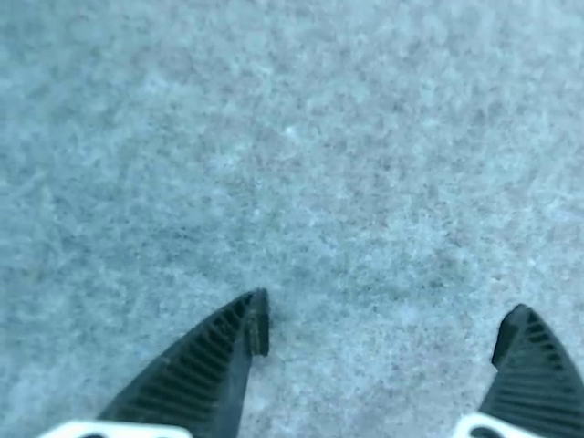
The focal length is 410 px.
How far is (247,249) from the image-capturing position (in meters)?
0.117

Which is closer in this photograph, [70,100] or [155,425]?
[155,425]

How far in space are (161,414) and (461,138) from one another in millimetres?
107

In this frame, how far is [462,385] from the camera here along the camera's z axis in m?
0.128

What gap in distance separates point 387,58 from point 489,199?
0.173ft

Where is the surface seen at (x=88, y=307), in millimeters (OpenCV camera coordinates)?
(-58, 24, 112)

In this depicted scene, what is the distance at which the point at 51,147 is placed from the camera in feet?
0.353

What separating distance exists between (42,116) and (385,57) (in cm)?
9.5

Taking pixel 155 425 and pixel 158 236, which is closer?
pixel 155 425

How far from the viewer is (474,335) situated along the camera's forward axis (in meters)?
0.128

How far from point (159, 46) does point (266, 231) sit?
5.7 cm

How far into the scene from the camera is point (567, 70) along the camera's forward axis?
13.0cm

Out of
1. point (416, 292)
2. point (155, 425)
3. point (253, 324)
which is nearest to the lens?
point (155, 425)

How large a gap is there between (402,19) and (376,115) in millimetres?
29

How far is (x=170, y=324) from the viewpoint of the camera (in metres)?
0.116

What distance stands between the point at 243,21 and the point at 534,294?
120 mm

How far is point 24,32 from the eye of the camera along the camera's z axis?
0.106 metres

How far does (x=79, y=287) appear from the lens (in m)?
0.111

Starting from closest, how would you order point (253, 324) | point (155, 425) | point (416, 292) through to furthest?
1. point (155, 425)
2. point (253, 324)
3. point (416, 292)

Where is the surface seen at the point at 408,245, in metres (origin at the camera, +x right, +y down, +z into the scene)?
(0.032, 0.008, 0.124)

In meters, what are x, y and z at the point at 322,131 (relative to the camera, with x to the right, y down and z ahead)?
(0.006, -0.025, 0.118)

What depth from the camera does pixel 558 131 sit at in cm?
13.0

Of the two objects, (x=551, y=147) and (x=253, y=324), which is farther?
(x=551, y=147)
